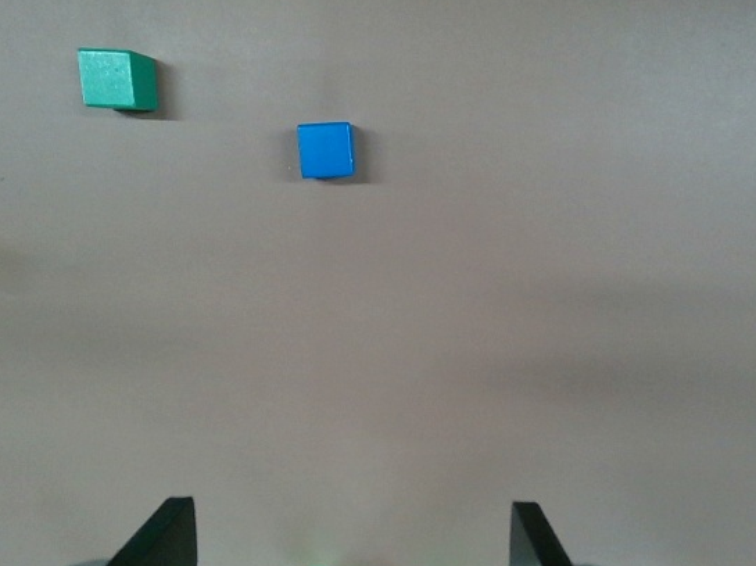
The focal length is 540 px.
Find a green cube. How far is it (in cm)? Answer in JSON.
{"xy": [118, 79], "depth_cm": 49.2}
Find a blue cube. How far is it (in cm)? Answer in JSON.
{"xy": [325, 142], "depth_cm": 49.7}
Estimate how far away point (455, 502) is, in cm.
68.3
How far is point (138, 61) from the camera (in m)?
0.501
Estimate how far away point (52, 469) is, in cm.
67.6
